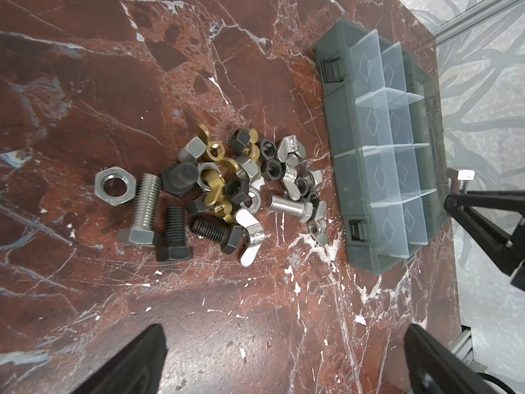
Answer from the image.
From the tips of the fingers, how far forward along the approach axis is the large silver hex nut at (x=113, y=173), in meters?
0.09 meters

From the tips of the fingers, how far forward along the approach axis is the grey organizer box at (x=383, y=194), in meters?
0.25 meters

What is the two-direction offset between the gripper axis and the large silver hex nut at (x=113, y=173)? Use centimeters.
Left by 12 centimeters, then up by 3 centimeters

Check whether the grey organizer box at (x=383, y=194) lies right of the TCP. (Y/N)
Y

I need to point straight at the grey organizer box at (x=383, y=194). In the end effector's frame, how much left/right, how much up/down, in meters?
Right by 0.14 meters, then down by 0.06 meters

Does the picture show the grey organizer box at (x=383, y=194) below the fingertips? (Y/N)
N

